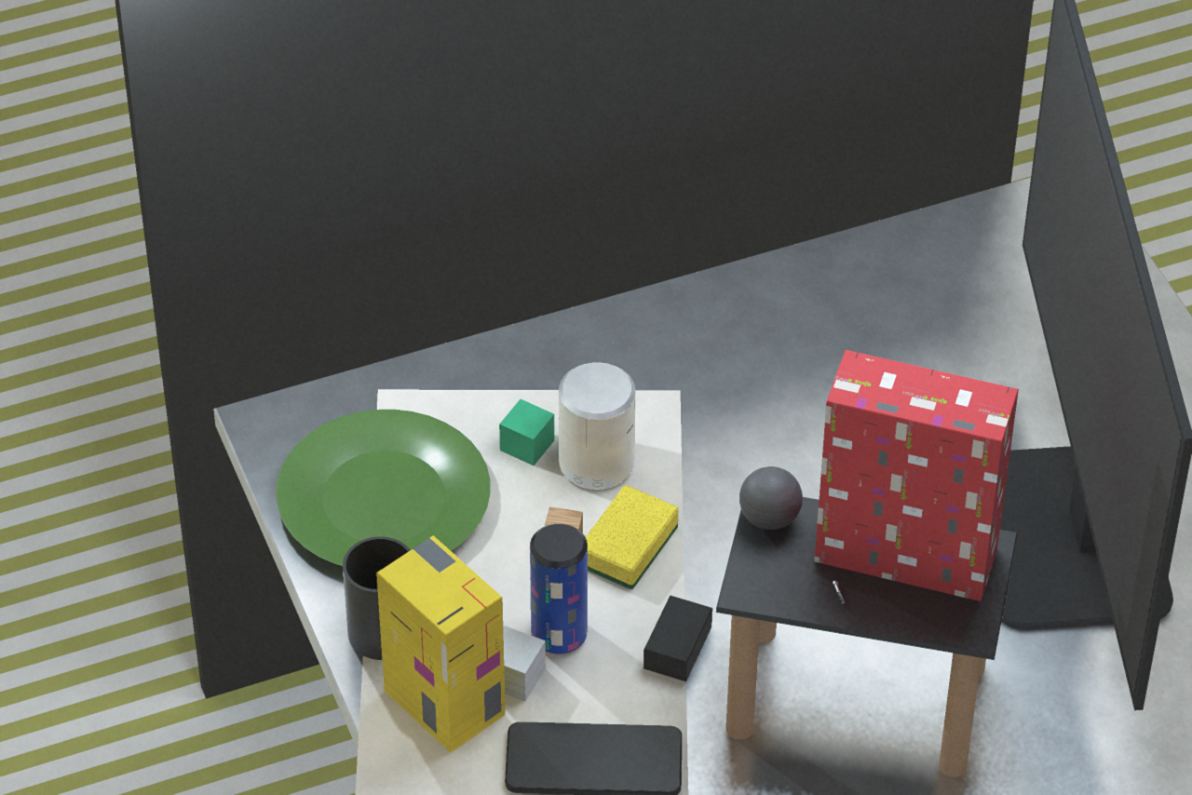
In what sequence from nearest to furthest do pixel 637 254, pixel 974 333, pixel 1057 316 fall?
pixel 1057 316
pixel 974 333
pixel 637 254

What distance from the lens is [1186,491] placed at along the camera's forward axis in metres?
3.516

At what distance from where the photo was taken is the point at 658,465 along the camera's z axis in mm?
3536

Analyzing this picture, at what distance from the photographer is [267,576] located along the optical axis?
406.0 cm

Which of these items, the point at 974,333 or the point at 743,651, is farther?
the point at 974,333

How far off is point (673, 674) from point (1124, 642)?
1.387 ft

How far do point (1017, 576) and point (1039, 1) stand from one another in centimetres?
173.9

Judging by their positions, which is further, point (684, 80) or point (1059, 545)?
point (684, 80)

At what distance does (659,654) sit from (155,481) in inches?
48.10

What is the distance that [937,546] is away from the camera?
3146mm

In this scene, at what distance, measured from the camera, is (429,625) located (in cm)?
318.6

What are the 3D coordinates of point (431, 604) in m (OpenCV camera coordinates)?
(-0.146, 0.183, 3.194)

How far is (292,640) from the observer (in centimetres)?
415.8

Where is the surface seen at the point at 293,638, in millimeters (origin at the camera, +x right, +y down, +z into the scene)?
(-348, 277, 4156)

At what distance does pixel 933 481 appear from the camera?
121.50 inches

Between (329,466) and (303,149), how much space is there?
329mm

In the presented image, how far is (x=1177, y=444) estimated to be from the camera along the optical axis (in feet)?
9.708
